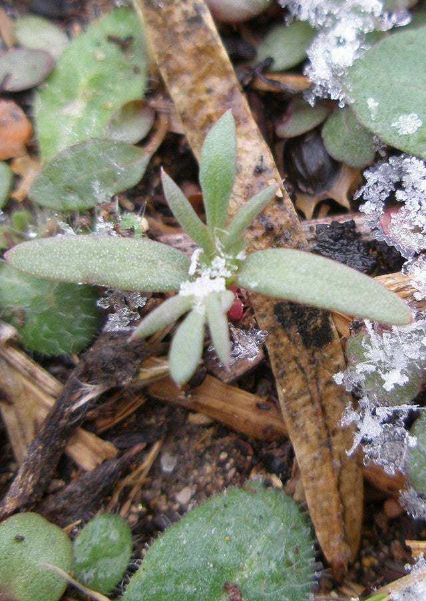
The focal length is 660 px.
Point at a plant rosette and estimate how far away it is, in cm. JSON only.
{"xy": [209, 264], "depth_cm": 7.0}
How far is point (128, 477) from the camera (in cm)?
7.9
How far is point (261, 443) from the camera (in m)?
0.08
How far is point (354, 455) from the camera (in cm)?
7.5
